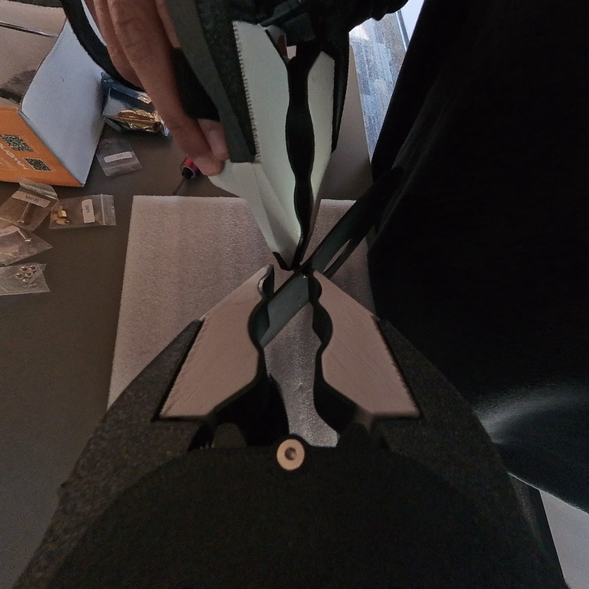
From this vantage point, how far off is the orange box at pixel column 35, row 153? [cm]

23.9

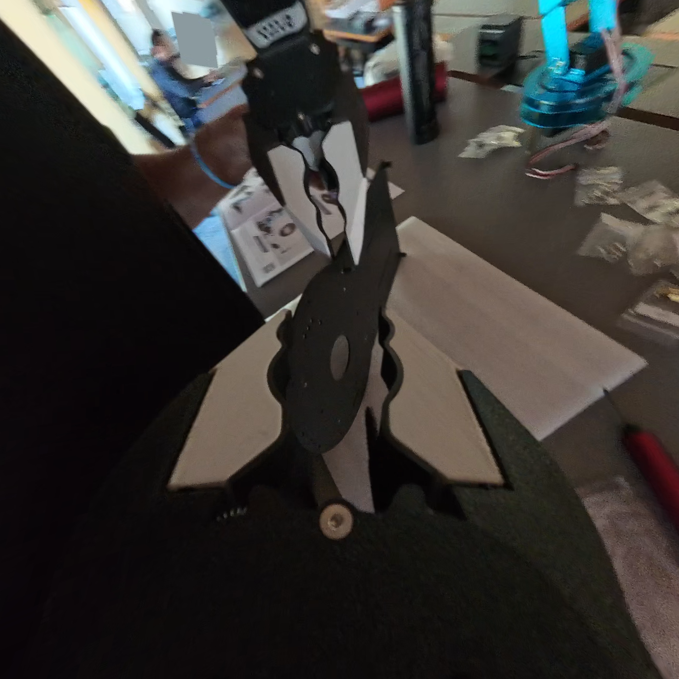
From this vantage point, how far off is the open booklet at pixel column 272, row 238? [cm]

52.8

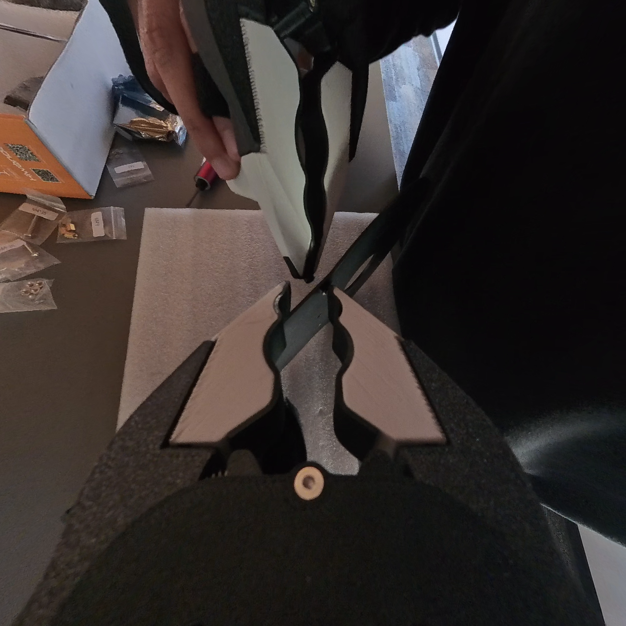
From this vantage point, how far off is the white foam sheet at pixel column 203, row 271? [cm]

28.0

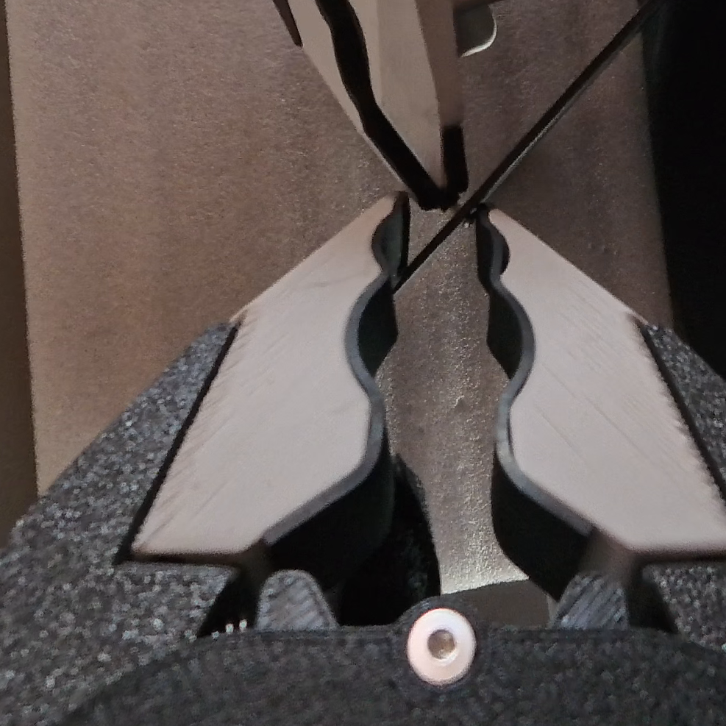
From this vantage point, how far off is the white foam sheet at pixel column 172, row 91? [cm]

25.5

